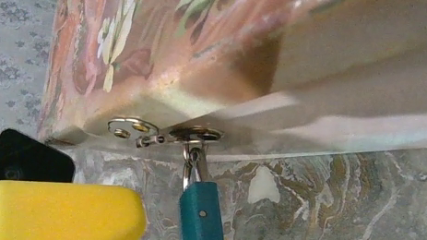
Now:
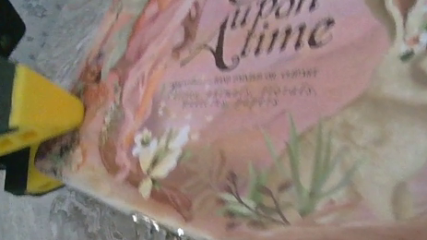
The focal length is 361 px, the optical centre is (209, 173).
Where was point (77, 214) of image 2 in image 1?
hidden
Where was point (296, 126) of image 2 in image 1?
out of view
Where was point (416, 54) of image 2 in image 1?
out of view
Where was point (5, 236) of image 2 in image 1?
out of view
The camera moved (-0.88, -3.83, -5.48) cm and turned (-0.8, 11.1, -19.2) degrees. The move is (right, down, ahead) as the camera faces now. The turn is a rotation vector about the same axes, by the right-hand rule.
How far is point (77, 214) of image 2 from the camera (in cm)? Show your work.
Match in image 1: hidden, so can't triangulate
Estimated depth: about 33.8 cm
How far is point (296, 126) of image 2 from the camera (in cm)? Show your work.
Match in image 1: out of view, so can't triangulate
Estimated depth: about 10.3 cm
